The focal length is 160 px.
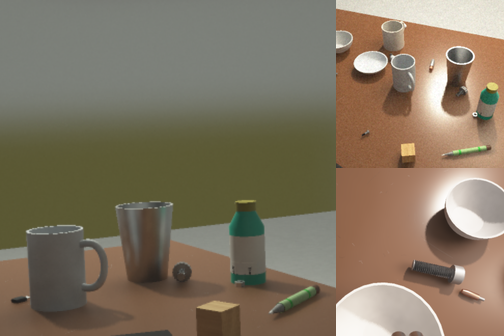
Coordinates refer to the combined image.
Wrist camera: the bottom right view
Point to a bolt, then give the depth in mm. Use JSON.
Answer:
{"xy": [446, 272], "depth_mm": 281}

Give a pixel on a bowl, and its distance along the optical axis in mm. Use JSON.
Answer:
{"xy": [371, 329], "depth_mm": 244}

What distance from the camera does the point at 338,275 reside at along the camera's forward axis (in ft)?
0.850

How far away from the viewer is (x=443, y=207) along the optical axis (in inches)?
13.68

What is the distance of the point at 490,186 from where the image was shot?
1.092 feet

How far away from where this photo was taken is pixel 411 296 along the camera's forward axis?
22.8 cm

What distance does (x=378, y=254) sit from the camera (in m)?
0.287

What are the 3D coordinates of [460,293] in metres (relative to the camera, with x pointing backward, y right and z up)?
(-0.301, 0.065, -0.072)

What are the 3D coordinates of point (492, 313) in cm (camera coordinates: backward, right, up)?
(-30.3, 11.6, -10.4)

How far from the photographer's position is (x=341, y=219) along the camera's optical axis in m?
0.291

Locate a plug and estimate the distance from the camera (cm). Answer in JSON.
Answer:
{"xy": [472, 295], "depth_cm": 29.3}

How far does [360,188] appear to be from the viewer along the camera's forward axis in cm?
32.0

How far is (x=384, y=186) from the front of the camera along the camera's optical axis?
33.3 cm

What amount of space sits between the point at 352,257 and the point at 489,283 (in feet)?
0.810
